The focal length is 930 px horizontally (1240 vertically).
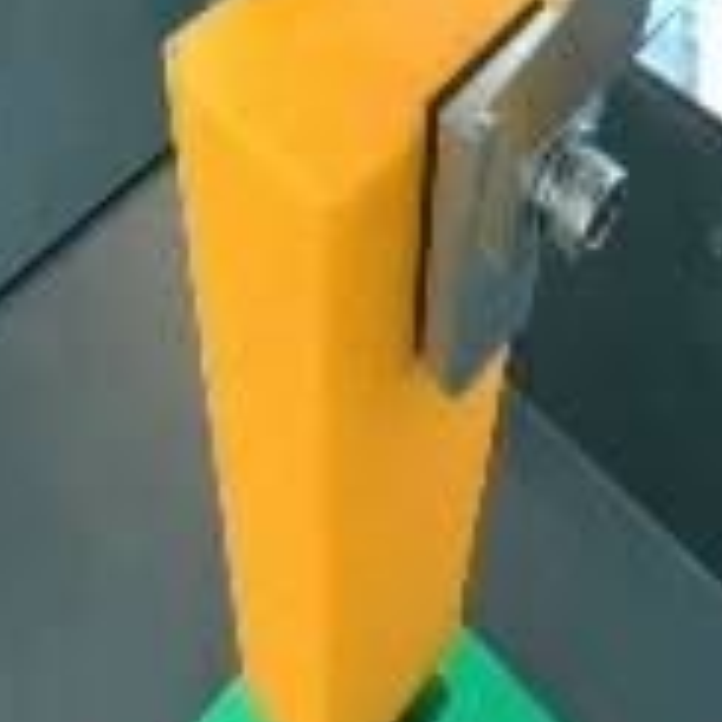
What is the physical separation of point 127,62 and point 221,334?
0.47m

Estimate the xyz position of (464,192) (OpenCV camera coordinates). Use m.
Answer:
(0.013, -0.015, 0.115)

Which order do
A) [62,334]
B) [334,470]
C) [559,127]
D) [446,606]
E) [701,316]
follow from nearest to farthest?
1. [559,127]
2. [334,470]
3. [446,606]
4. [701,316]
5. [62,334]

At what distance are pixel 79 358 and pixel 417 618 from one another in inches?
14.18

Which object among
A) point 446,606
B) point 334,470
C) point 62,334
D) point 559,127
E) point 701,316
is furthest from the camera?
point 62,334

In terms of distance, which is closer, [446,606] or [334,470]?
[334,470]

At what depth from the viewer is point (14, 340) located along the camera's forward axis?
522 millimetres

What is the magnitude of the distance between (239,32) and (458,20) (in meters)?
0.03

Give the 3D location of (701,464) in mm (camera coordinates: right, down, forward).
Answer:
(163, 38, 448)

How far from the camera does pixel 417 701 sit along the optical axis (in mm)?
418

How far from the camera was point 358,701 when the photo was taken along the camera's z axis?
0.20 metres

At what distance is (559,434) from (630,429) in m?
0.04

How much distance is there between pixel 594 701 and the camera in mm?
428

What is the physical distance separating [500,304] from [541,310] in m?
0.36

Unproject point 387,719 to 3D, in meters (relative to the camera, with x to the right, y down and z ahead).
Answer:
(0.006, 0.066, 0.222)

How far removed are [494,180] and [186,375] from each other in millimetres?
414

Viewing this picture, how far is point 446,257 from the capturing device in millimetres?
122

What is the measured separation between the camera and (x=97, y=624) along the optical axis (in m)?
0.44

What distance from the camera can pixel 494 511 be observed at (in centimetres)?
47.4

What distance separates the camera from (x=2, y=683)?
1.394 feet

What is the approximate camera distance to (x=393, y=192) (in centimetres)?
11.6

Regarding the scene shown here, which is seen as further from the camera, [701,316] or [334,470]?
[701,316]

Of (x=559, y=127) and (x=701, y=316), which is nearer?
(x=559, y=127)
